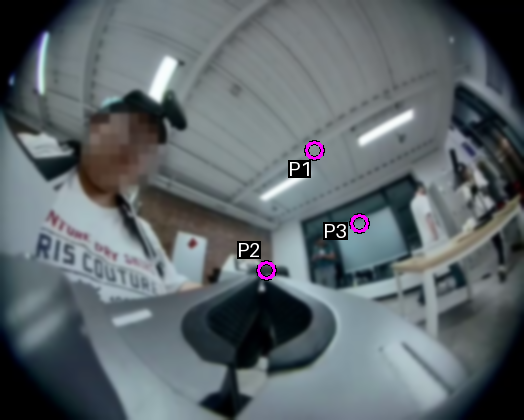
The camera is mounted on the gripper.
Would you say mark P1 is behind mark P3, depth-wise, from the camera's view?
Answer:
Nope
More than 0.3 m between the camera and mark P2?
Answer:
Nope
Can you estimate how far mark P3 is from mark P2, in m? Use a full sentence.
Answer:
The real-world distance between mark P2 and mark P3 is approximately 3.91 m.
